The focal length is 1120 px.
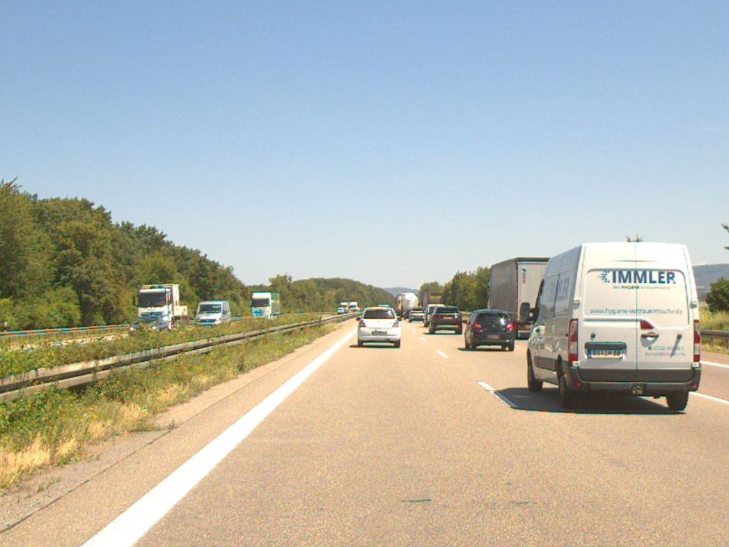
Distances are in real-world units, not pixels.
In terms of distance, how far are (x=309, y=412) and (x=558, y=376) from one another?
479 centimetres

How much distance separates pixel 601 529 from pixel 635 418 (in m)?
7.83

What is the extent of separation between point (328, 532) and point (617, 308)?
902 centimetres

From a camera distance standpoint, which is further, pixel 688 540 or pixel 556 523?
pixel 556 523

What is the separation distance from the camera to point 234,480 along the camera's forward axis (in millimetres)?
9692

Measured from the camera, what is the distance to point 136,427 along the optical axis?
46.6ft

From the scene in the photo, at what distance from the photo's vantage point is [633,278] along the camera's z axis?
617 inches

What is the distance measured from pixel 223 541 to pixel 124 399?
1041cm

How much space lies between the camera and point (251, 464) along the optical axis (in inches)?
419

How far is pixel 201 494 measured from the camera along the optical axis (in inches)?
356

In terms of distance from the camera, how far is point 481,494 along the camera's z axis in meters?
9.11

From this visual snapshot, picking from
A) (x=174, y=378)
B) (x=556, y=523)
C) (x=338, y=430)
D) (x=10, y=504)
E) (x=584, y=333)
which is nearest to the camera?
(x=556, y=523)

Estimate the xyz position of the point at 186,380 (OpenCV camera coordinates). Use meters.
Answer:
(-3.19, 1.84, 20.29)

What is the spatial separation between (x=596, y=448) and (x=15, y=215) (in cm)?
7324

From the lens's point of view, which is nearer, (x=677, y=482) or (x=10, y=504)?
(x=10, y=504)

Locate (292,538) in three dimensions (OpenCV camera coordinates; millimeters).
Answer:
(-465, 1633, 7245)

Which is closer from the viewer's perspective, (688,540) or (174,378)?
(688,540)

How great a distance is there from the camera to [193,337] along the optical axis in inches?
987

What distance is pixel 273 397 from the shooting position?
1833cm

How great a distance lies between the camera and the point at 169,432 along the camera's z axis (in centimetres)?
1358

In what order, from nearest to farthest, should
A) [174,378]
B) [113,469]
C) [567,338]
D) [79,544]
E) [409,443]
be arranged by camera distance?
[79,544]
[113,469]
[409,443]
[567,338]
[174,378]

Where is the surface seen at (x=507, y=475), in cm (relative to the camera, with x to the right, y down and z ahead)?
(130, 175, 1014)

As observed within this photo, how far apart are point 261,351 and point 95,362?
59.0 feet
